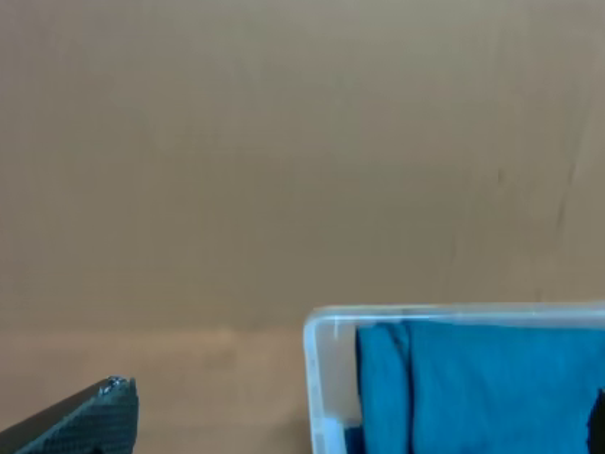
Tell me the distance from the viewpoint to the bin at (x=477, y=315). A rough figure will do. -> roughly 443 millimeters
Does the surface at (x=312, y=178) sit beyond the 390 millimeters mark from the camera? True or false? -> true
how far away is the surface at (x=19, y=193) from the camera in this shot
A rough figure will do. -> roughly 581 millimeters
How far off is the bin at (x=477, y=315) from the surface at (x=19, y=193)? A rough figure will do. -> roughly 528 millimeters
What's the camera's distance to the surface at (x=119, y=250)? A rough figure will do. -> roughly 609 millimeters
camera to the surface at (x=477, y=200) distance pls
A rough figure will do. -> roughly 589 millimeters
